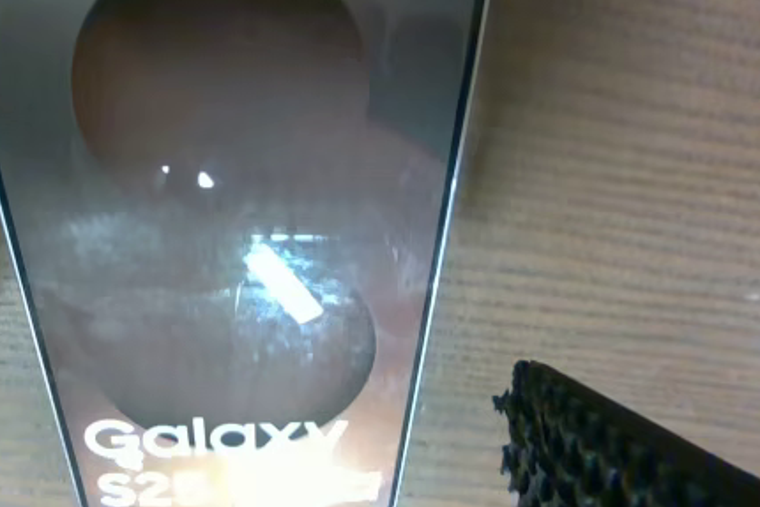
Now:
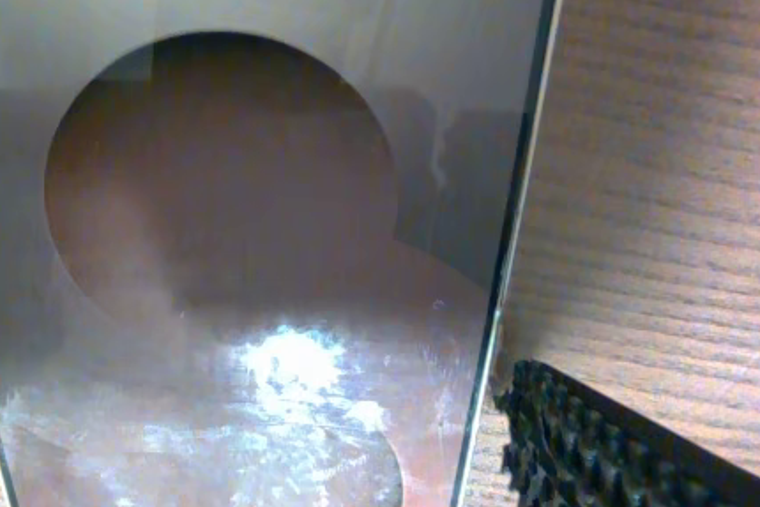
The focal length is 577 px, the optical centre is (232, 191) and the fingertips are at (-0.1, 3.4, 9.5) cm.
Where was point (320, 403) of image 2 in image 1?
[306, 266]
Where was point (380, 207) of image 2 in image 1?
[352, 98]
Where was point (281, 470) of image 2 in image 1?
[274, 328]
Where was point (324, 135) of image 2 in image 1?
[305, 31]
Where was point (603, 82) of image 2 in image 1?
out of view
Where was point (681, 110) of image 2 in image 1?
[610, 10]
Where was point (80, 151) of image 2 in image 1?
[102, 49]
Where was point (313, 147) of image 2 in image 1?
[296, 45]
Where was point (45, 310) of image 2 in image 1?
[72, 193]
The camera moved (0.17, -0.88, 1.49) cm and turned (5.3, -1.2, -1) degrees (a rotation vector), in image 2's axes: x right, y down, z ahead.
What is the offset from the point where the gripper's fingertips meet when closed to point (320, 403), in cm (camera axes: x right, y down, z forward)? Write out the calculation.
Match in image 1: (306, 266)
Lens distortion: small
With the camera's turn undone = (306, 266) rotated by (-5.3, 1.2, 1) degrees = (318, 323)
Parallax in y = 323 - 403 = -80 px
Pixels from centre = 323 - 191 = 132 px
Depth = (focal length * move down - pixels from centre * move ahead) / parallax = (577 * (-0.88) - 132 * 1.49) / (-80) = (-507.76 - 196.68) / (-80) = -704.44 / (-80) = 8.8 cm
Right of the camera = (x - centre x) * depth / focal length = (320 - 232) * 8.8 / 577 = 1.3 cm
Down from the camera = (y - centre y) * depth / focal length = (403 - 191) * 8.8 / 577 = 3.2 cm
Offset = (right, down, depth) - fingertips = (1.3, 3.2, 8.8) - (-0.1, 3.4, 9.5) = (1.4, -0.2, -0.7) cm
If I closed now, would that point be between the fingertips? yes
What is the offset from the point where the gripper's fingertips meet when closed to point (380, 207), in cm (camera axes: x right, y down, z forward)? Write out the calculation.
Match in image 1: (352, 98)
Lens distortion: small
With the camera's turn undone = (352, 98) rotated by (-5.3, 1.2, 1) degrees = (364, 154)
Parallax in y = 154 - 207 = -53 px
Pixels from centre = 154 - 191 = -37 px
Depth = (focal length * move down - pixels from centre * move ahead) / parallax = (577 * (-0.88) - (-37) * 1.49) / (-53) = (-507.76 - (-55.13)) / (-53) = -452.63 / (-53) = 8.5 cm
Right of the camera = (x - centre x) * depth / focal length = (380 - 232) * 8.5 / 577 = 2.2 cm
Down from the camera = (y - centre y) * depth / focal length = (207 - 191) * 8.5 / 577 = 0.2 cm
Offset = (right, down, depth) - fingertips = (2.2, 0.2, 8.5) - (-0.1, 3.4, 9.5) = (2.3, -3.2, -1.0) cm
If I closed now, would that point be between the fingertips? no
